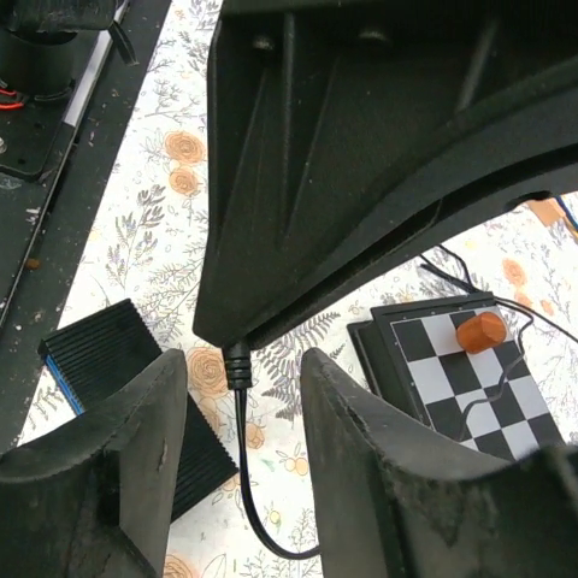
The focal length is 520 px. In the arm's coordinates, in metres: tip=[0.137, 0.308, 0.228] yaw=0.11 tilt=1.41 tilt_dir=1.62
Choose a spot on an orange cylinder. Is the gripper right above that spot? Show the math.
Orange cylinder: at (482, 331)
Going straight down, the gripper lands at: (242, 358)
Error right in the picture ~ 0.285 m
Error up in the picture ~ 0.136 m
Picture right, in the arm's axes = (cos(yaw), sin(yaw)) = (cos(0.11), sin(0.11)) = (0.994, 0.110)
Picture up, in the arm's axes = (-sin(yaw), cos(yaw)) = (-0.110, 0.994)
Move = error right * picture right + error up * picture up = 0.285 * (0.994, 0.110) + 0.136 * (-0.110, 0.994) = (0.268, 0.167) m
Goal = tip + move = (0.137, 0.308) + (0.268, 0.167) = (0.405, 0.475) m
Distance to move = sqrt(0.268**2 + 0.167**2) = 0.316 m
Lined up (within 0.02 m)? 0.316 >= 0.02, so no
